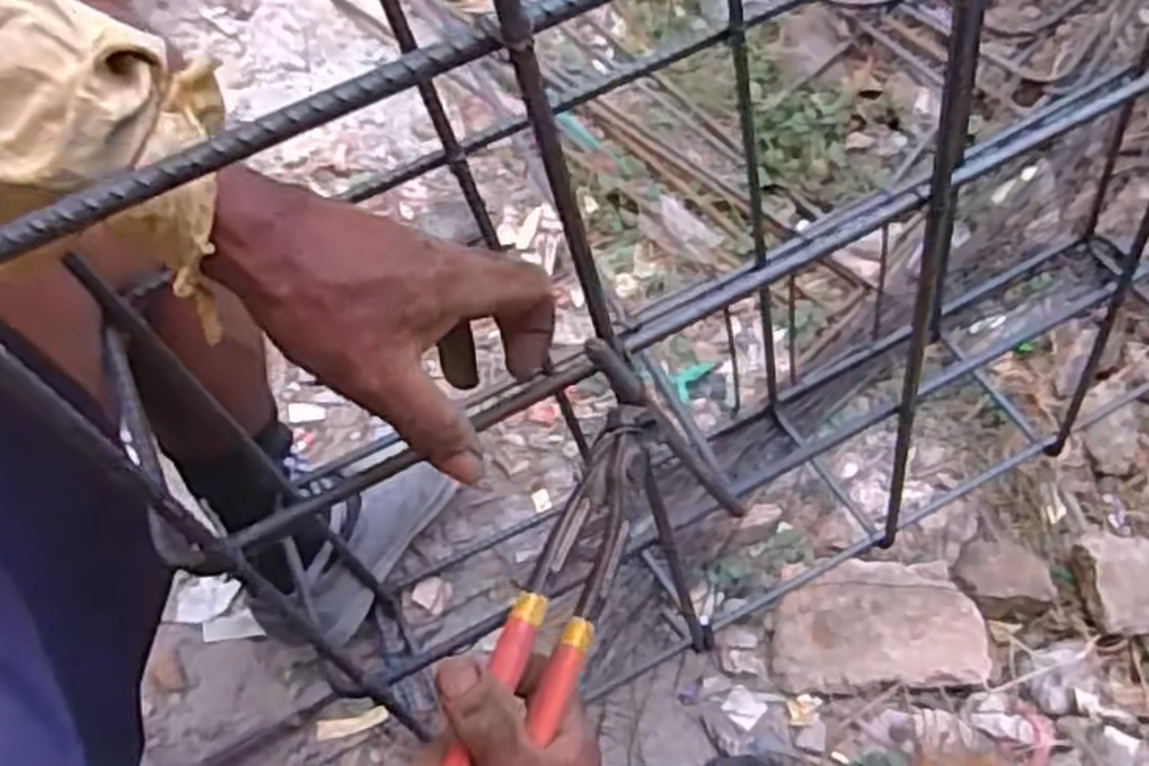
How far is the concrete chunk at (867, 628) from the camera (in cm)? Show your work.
Endpoints: (770, 634), (986, 623)
Actual size ≈ 18.6 cm
Size in the image = √((986 − 770)² + (634 − 623)²) = 216 px
Focal length ≈ 980 px
Distance = focal length × actual size / size in the image = 980 × 18.6 / 216 = 84.4 cm
